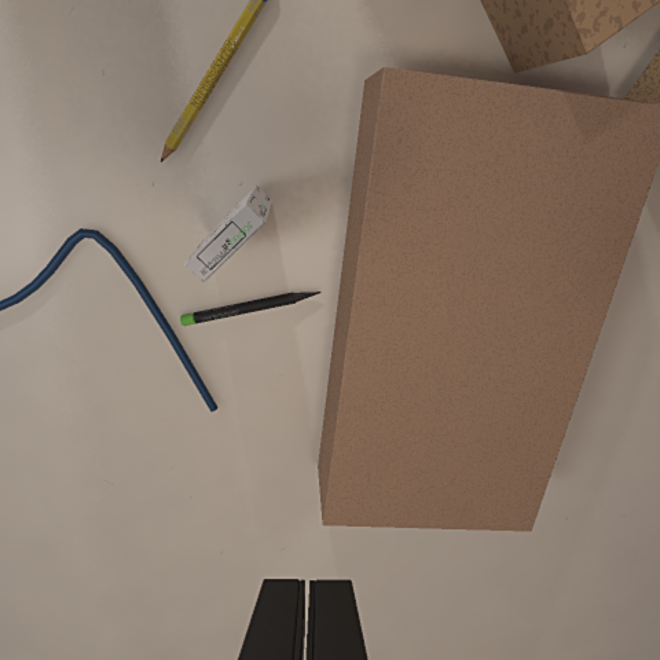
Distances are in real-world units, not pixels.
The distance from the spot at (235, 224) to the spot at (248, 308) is 9 centimeters.
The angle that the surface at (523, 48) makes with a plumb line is 0 deg.
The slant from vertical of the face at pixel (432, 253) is 90 deg.
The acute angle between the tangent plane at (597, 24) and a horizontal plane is 0 deg.
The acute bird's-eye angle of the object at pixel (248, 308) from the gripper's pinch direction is 12 deg.
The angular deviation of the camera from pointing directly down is 23 deg.
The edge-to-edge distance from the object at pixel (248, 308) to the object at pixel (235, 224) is 3 centimeters.
